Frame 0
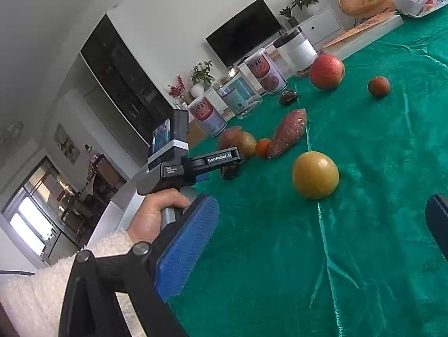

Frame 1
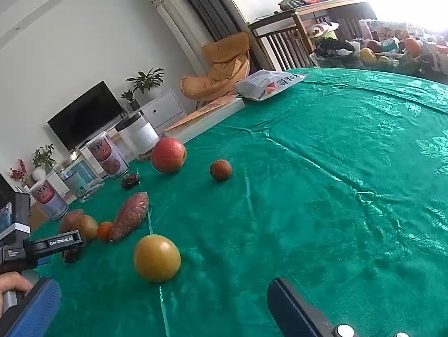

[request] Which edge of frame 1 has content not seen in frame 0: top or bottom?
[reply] top
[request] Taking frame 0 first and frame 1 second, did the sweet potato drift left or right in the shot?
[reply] left
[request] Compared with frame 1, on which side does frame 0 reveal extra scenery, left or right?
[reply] left
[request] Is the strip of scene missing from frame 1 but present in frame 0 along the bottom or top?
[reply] bottom
